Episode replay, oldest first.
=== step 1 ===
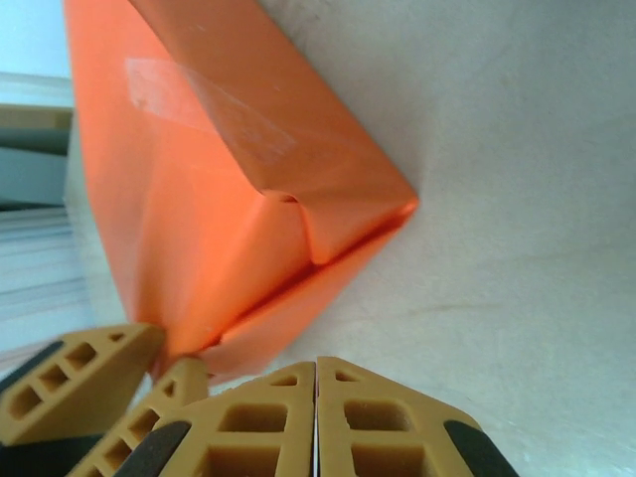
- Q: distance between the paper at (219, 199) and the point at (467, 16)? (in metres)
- ~0.097 metres
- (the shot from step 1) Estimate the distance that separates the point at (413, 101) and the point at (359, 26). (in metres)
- ~0.042 metres
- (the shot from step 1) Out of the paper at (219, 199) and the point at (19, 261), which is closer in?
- the paper at (219, 199)
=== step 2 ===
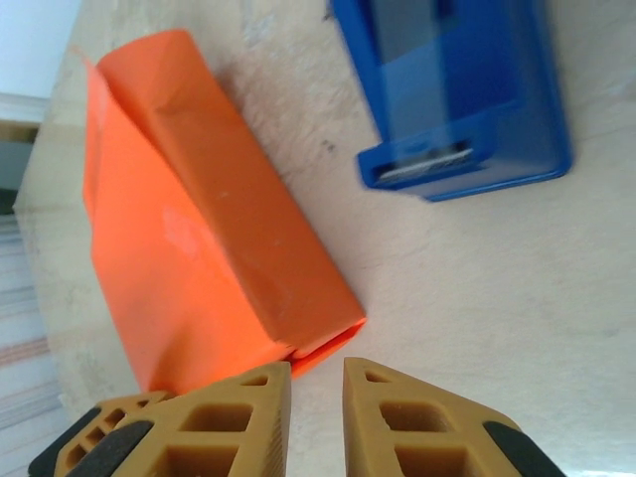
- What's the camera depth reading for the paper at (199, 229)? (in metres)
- ~0.194 metres
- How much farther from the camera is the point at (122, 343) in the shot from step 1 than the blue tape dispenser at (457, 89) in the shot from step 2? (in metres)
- 0.037 metres
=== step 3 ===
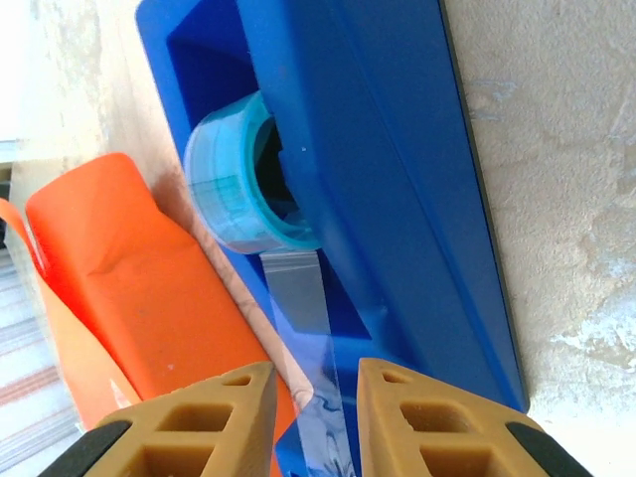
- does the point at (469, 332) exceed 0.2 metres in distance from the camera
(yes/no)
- no
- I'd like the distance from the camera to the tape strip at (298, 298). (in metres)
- ~0.092 metres
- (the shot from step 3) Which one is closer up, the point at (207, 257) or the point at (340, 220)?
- the point at (340, 220)
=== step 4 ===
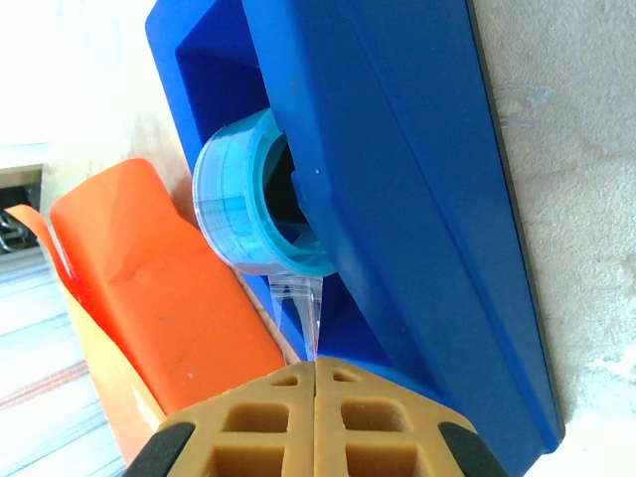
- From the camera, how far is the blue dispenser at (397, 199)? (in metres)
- ~0.078 metres
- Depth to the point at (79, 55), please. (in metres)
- ~0.337 metres
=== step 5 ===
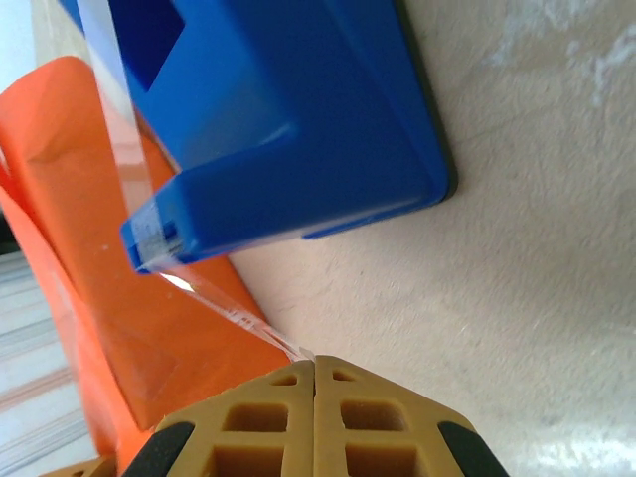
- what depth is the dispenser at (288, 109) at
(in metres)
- ~0.073 metres
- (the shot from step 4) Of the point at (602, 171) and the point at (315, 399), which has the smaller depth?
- the point at (315, 399)
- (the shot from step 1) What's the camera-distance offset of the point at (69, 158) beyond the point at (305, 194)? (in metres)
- ~0.558 metres
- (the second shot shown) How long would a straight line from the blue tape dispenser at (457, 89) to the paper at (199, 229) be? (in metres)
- ~0.131 metres
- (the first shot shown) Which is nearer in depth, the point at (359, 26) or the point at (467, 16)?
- the point at (467, 16)
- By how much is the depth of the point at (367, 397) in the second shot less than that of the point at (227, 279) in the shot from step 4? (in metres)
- 0.162 metres
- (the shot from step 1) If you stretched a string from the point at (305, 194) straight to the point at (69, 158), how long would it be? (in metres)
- ~0.710 metres
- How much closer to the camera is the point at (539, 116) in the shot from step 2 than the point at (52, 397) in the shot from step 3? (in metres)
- 0.628 metres
